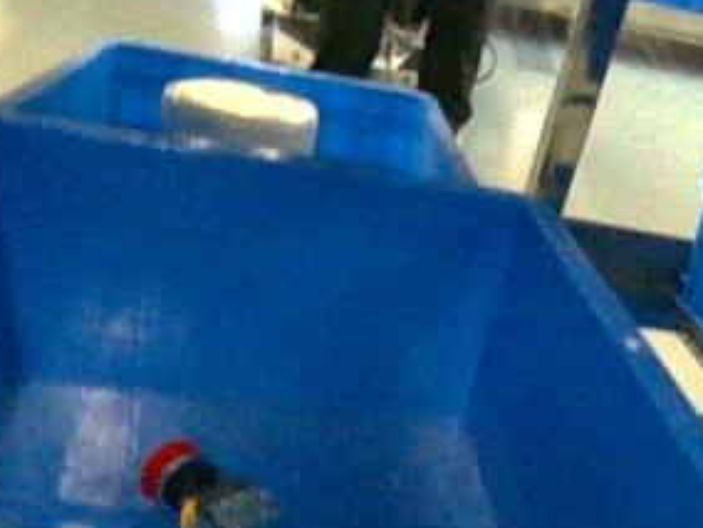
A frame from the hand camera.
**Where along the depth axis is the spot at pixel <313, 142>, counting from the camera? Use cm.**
Approximately 98 cm.

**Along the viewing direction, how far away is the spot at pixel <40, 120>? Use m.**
Maybe 0.63 m.

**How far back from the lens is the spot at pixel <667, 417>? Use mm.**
Around 388 mm.

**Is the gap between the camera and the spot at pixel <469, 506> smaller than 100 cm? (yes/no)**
Yes

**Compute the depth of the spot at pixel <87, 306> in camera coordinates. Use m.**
Maybe 0.66 m.

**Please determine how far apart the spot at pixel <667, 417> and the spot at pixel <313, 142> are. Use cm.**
About 64 cm, straight-line.

